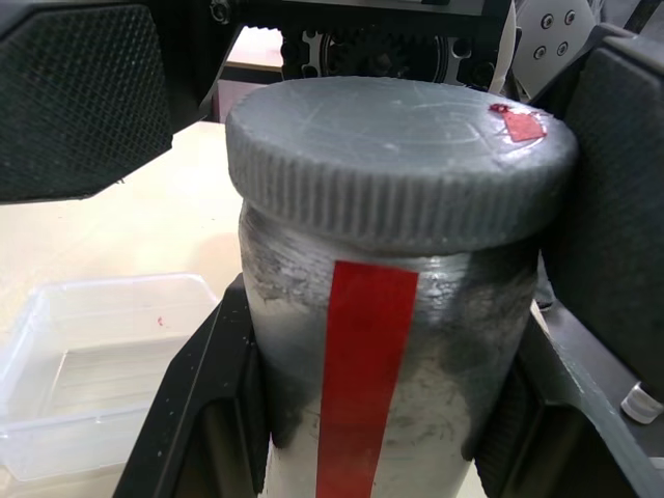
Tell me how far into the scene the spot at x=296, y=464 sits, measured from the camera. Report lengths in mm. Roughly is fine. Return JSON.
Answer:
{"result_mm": 71}
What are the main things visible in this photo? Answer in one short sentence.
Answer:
A lidded container held by a black gripper, a clear plastic box and a pale tabletop are in view.
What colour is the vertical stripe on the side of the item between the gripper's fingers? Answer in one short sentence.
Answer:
The vertical stripe is red.
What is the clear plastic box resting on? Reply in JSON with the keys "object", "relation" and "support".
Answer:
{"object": "clear plastic box", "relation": "on", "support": "tabletop"}
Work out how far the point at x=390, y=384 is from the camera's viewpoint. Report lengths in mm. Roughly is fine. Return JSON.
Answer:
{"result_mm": 57}
